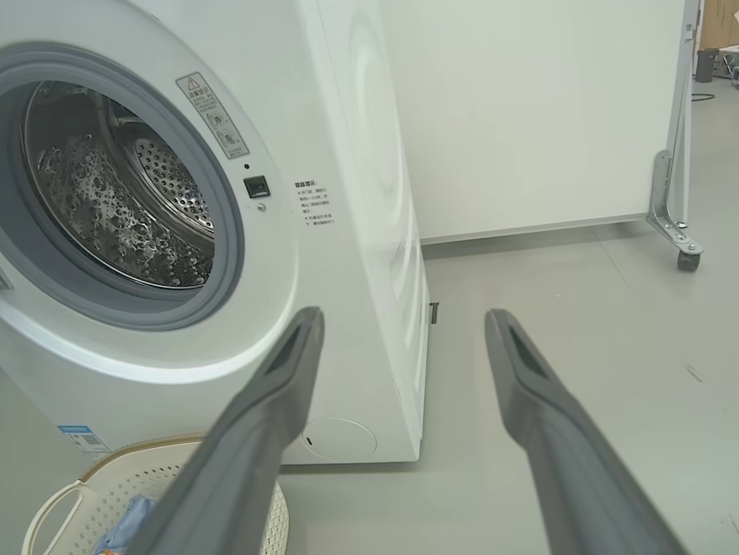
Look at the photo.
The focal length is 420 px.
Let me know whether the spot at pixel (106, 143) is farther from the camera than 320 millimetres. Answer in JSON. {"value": true}
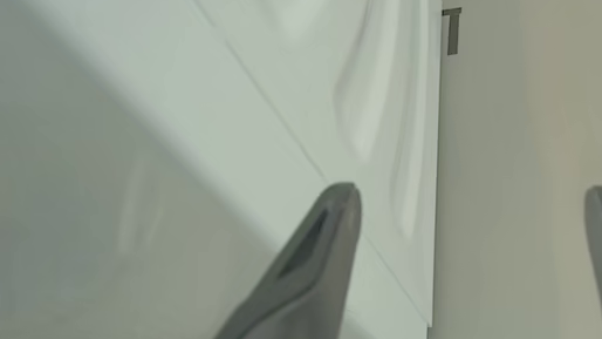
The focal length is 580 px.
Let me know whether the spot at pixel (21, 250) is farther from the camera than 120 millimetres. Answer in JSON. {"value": true}
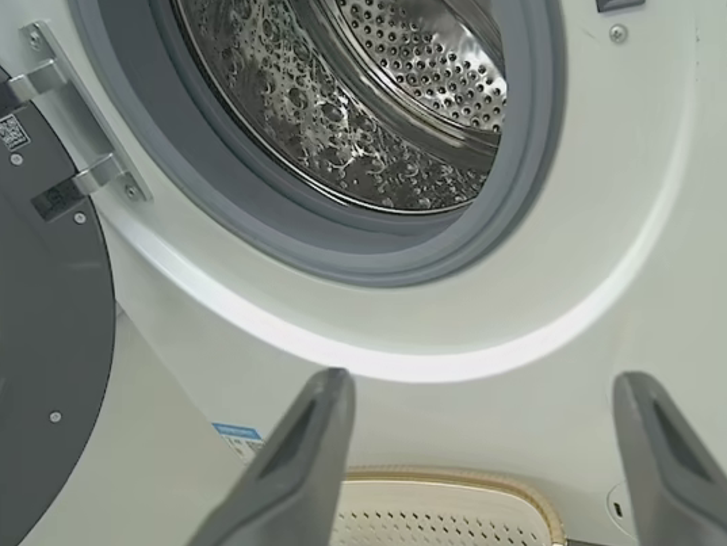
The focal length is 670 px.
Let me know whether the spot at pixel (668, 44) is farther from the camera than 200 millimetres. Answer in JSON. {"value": true}
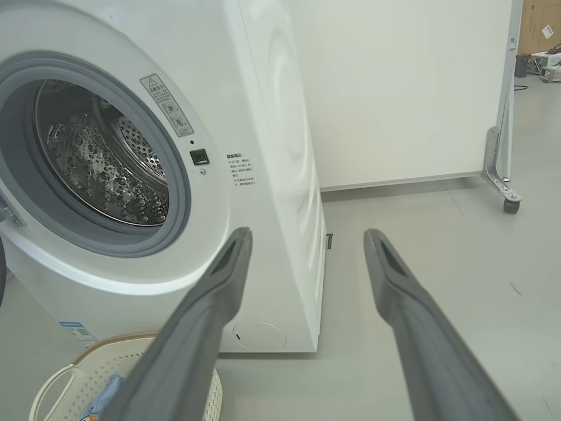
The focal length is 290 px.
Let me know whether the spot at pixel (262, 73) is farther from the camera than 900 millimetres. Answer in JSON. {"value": false}
